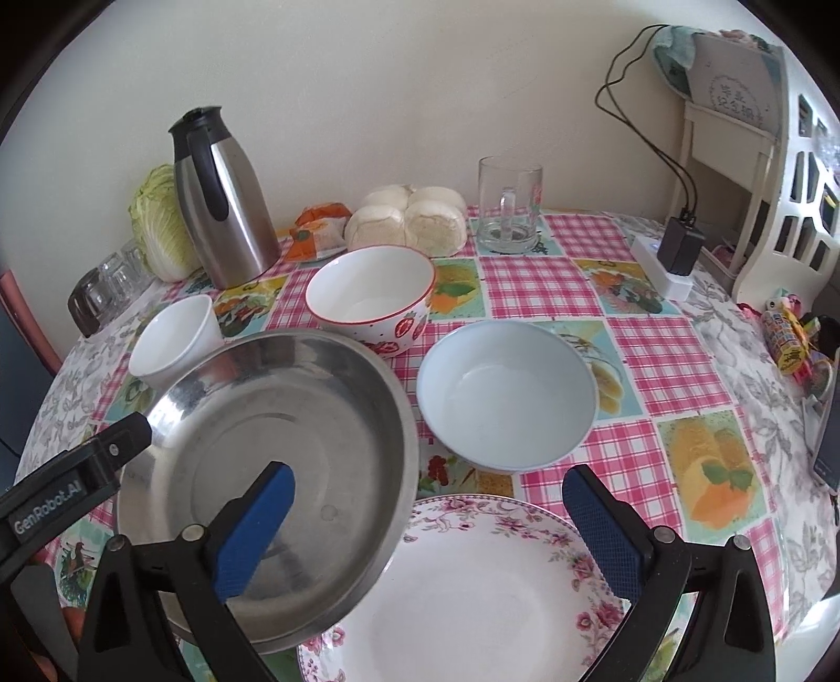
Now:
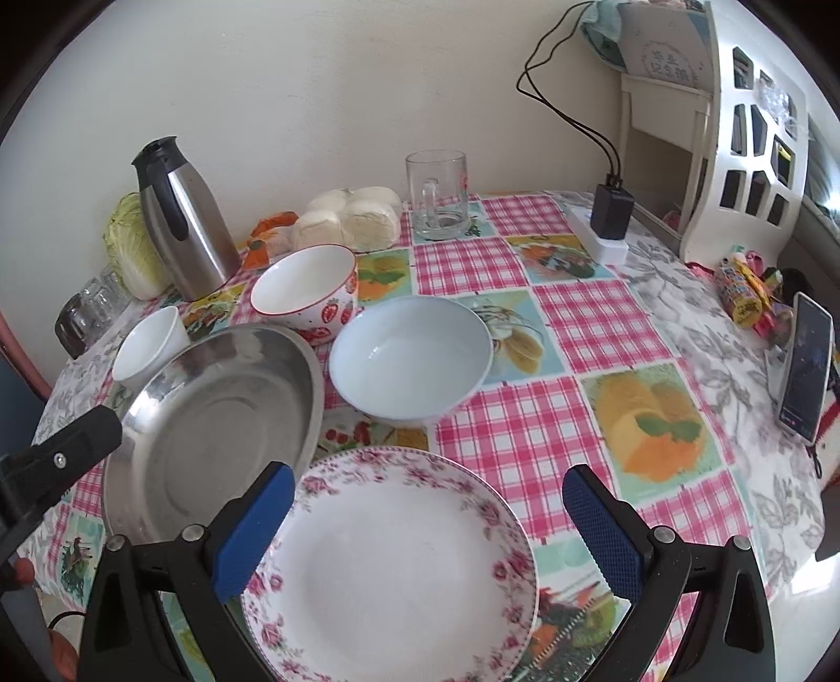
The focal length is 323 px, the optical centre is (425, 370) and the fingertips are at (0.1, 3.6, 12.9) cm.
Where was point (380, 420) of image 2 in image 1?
[468, 461]
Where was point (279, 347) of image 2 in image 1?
[345, 362]
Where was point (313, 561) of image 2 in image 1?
[381, 613]
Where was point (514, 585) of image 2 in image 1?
[598, 635]
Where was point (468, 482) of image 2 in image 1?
[565, 535]
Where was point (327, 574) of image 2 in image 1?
[397, 626]
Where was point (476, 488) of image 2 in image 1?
[573, 541]
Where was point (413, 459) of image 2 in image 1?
[509, 509]
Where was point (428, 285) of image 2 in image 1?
[501, 303]
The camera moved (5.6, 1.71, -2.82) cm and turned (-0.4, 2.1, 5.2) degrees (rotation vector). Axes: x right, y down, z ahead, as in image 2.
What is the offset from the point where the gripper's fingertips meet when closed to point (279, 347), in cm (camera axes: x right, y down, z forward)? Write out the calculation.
Match in image 1: (345, 362)
Lens distortion: too large to triangulate
Depth by eye ≈ 24.5 cm
Right of the camera ≈ -12.0 cm
Down from the camera ≈ -1.9 cm
Offset = (right, down, depth) − fingertips = (-12.0, -1.9, 24.5) − (0.1, 3.6, 12.9) = (-12.1, -5.5, 11.6) cm
Between the fingers? no
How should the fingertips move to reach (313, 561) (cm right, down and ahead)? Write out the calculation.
Match in image 1: (381, 613)
Lens distortion: too large to triangulate
Depth by eye ≈ 17.5 cm
Right of the camera ≈ -7.3 cm
Down from the camera ≈ 12.5 cm
Offset = (right, down, depth) − fingertips = (-7.3, 12.5, 17.5) − (0.1, 3.6, 12.9) = (-7.4, 8.9, 4.6) cm
Between the fingers? no
